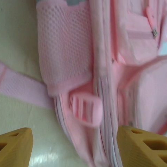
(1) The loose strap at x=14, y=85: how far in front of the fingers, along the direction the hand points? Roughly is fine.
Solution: About 0.06 m
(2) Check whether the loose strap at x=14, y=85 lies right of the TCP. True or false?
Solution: False
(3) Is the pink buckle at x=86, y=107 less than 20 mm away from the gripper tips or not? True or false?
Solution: False
